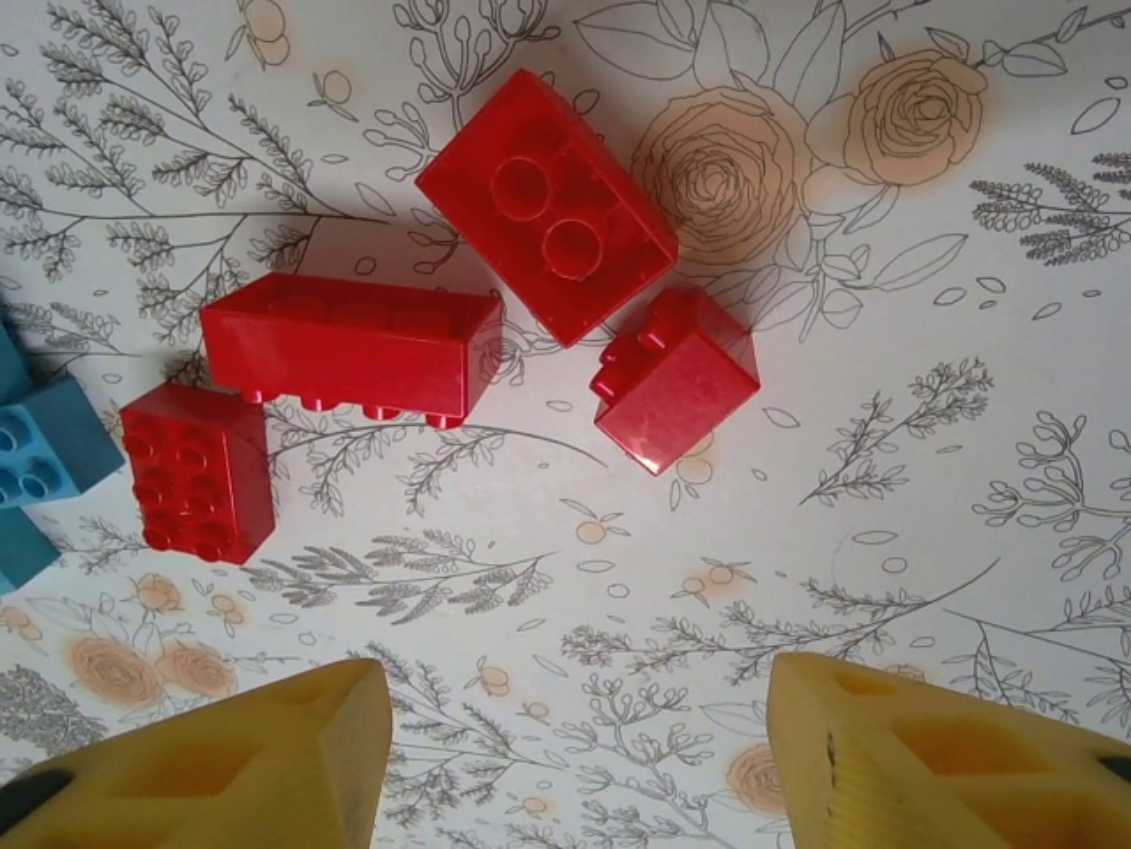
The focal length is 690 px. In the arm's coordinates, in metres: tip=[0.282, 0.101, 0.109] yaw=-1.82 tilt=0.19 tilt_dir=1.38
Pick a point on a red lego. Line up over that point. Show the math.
Red lego: at (527, 181)
Where the gripper would land: (630, 454)
Error right in the picture ~ -0.023 m
Error up in the picture ~ 0.056 m
Picture right, in the arm's axes = (cos(yaw), sin(yaw)) = (cos(-1.82), sin(-1.82)) = (-0.247, -0.969)
Picture up, in the arm's axes = (-sin(yaw), cos(yaw)) = (0.969, -0.247)
Move = error right * picture right + error up * picture up = -0.023 * (-0.247, -0.969) + 0.056 * (0.969, -0.247) = (0.060, 0.008) m
New position = tip + move = (0.282, 0.101) + (0.060, 0.008) = (0.342, 0.109) m
Length of the move = sqrt(0.060**2 + 0.008**2) = 0.061 m
Already lined up (within 0.02 m)? 0.061 >= 0.02, so no
